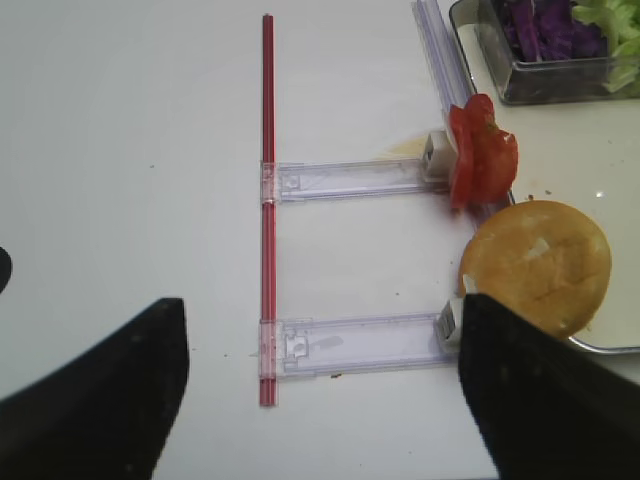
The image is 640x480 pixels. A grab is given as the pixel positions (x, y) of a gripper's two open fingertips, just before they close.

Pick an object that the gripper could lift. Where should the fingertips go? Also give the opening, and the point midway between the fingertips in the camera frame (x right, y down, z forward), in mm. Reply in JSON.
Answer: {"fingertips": [[414, 139], [523, 178]], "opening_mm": 85, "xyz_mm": [111, -44, 373]}

